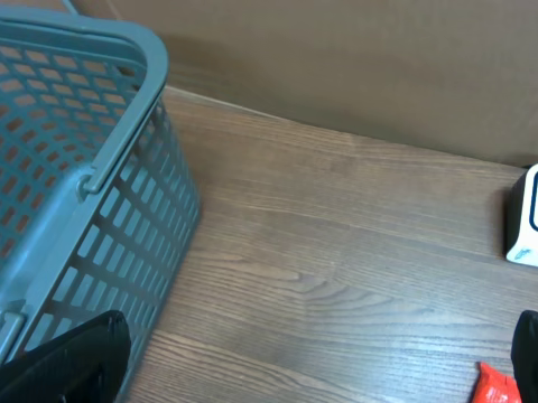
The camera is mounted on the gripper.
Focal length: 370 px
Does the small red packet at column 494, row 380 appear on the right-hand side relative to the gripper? yes
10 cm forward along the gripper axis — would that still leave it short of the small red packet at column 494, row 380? yes
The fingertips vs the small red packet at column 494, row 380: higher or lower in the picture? higher
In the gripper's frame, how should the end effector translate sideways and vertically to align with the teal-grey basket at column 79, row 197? 18.1 cm left / 4.6 cm down
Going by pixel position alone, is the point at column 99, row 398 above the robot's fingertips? no
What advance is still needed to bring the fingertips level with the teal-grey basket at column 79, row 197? 17.9 cm
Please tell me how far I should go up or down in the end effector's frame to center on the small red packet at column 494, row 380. 31.7 cm down
